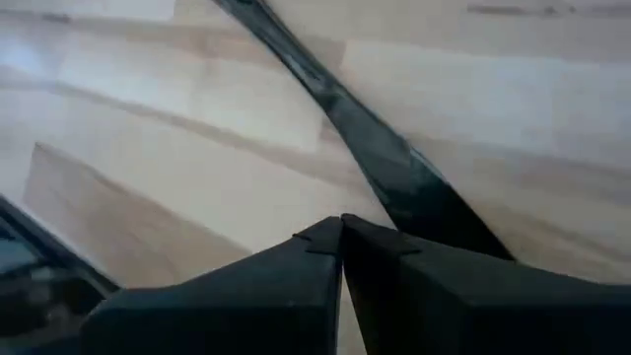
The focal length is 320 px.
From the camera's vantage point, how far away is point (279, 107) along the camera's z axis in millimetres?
130

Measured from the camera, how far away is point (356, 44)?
0.116 m

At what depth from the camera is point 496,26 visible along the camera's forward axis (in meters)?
0.096

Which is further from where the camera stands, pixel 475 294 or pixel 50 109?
pixel 50 109

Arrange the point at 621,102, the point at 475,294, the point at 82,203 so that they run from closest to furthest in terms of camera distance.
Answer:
the point at 475,294, the point at 621,102, the point at 82,203

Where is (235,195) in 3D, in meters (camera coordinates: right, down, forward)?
(-0.034, 0.007, 0.138)

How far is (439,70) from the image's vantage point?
0.103 meters

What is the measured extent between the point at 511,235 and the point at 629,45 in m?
0.057

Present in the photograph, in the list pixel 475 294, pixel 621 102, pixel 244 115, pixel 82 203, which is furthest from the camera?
pixel 82 203

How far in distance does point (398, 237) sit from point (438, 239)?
0.113 ft

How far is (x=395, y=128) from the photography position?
0.108m

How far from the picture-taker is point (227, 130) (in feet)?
0.464

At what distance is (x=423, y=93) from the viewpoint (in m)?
0.105

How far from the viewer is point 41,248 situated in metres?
0.204

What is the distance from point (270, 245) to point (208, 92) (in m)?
0.076

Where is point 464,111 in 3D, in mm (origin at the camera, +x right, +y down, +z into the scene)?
(47, -21, 99)

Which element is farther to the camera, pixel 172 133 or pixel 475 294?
pixel 172 133

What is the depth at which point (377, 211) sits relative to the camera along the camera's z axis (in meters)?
0.110

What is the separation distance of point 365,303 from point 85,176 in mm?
188

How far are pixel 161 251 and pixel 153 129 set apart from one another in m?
0.062

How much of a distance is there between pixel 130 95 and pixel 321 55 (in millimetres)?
114

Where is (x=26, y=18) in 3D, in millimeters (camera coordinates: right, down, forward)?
(-207, -115, 228)
